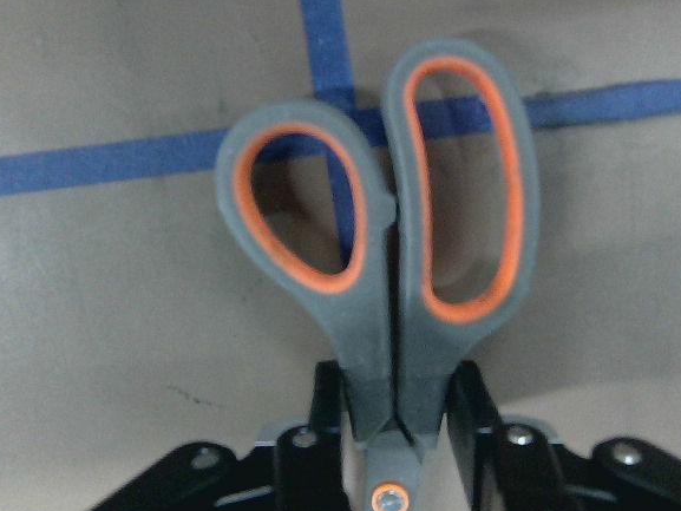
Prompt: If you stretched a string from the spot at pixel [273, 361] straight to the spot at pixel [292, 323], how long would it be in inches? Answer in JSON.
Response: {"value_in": 0.5}

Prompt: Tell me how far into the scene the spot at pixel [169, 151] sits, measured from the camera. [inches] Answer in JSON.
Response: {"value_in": 5.9}

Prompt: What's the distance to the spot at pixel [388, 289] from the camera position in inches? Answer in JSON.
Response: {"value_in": 5.7}

